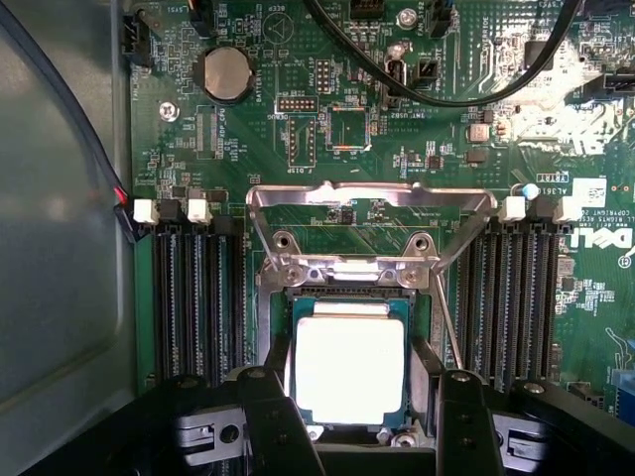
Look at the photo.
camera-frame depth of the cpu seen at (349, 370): 15.3 cm
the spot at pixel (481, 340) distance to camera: 15.8 cm
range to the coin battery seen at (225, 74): 15.2 cm
